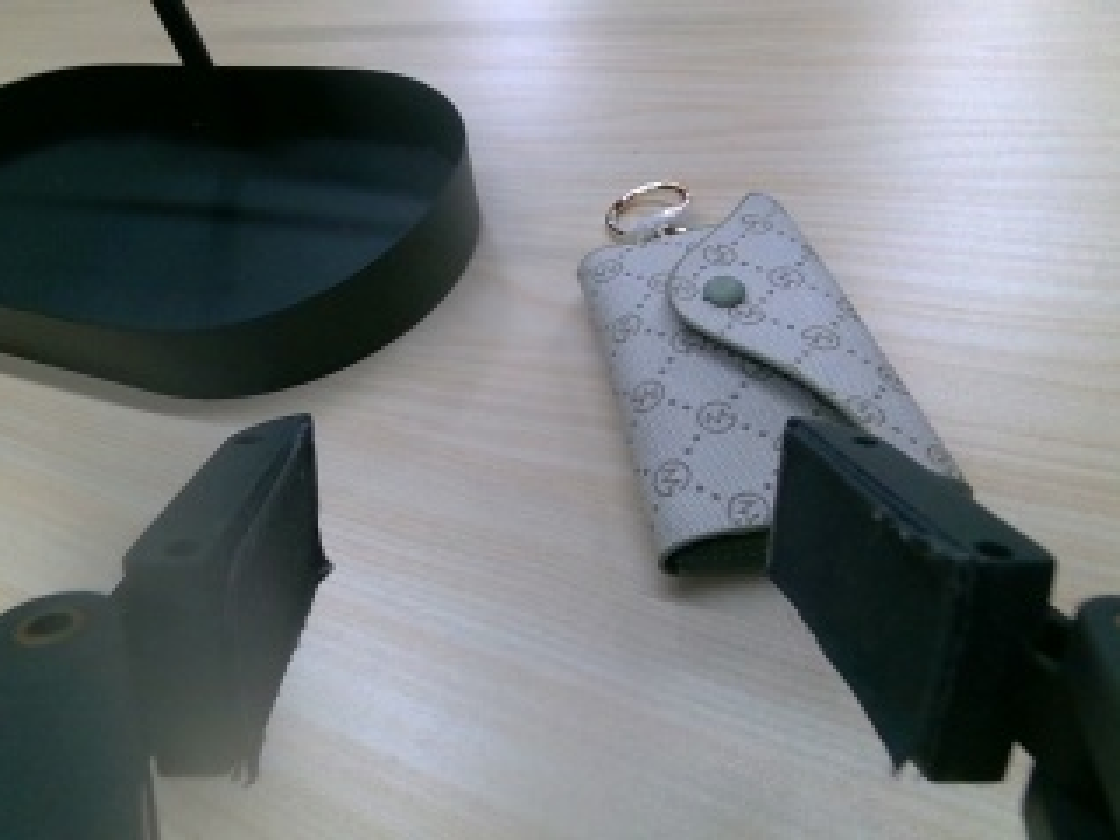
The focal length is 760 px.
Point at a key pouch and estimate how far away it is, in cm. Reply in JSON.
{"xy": [733, 337], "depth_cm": 18.0}
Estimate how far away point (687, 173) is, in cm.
27.5
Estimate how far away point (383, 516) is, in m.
0.20
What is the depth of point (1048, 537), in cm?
16.5
